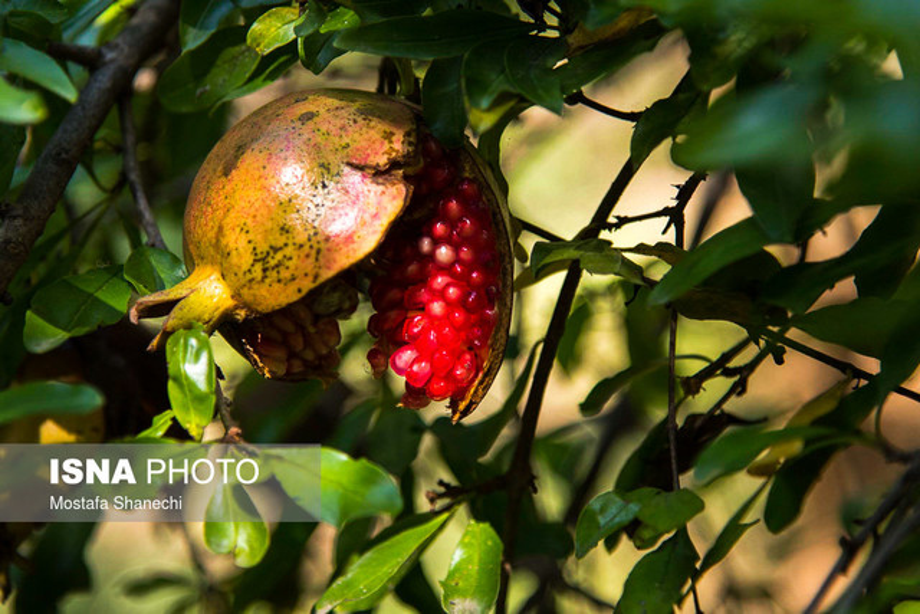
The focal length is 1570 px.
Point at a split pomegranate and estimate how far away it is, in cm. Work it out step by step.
Position in the image: (347, 243)
Opposite edges: (191, 194), (508, 301)
Span in pixels = sqrt((508 - 191)^2 + (301 - 194)^2) = 335 px
Physical span: about 10.0 cm
Distance from the camera = focal length * physical span / span in pixels = 1570 * 10.0 / 335 = 46.9 cm
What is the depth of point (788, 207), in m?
0.415
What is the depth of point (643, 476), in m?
0.532
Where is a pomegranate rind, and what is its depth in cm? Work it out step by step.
Position in the image: (288, 204)
Opposite edges: (153, 345), (403, 104)
Span in pixels = sqrt((403 - 153)^2 + (345 - 104)^2) = 347 px
Physical span: about 10.1 cm
Distance from the camera = focal length * physical span / span in pixels = 1570 * 10.1 / 347 = 45.7 cm
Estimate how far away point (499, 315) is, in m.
0.485
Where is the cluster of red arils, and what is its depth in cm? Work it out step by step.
Position in the image: (437, 283)
Opposite edges: (426, 404), (449, 151)
Span in pixels = sqrt((449 - 426)^2 + (404 - 151)^2) = 254 px
Physical span: about 7.9 cm
Distance from the camera = focal length * physical span / span in pixels = 1570 * 7.9 / 254 = 48.8 cm
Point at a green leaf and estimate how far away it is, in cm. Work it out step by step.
Position in the image: (431, 33)
Opposite edges: (335, 43), (534, 25)
Span in pixels = sqrt((534 - 335)^2 + (43 - 25)^2) = 200 px
Physical span: about 5.9 cm
Distance from the camera = focal length * physical span / span in pixels = 1570 * 5.9 / 200 = 46.3 cm
